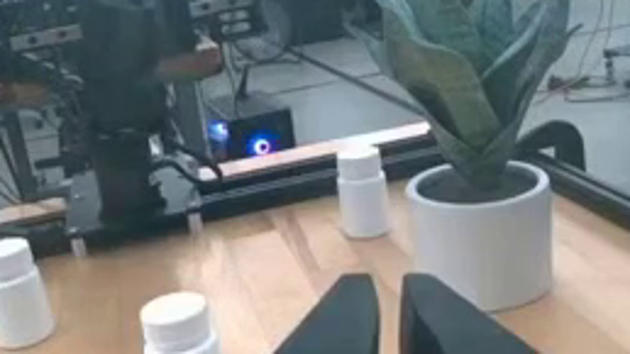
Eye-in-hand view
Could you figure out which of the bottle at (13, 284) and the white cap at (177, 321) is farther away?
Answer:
the bottle
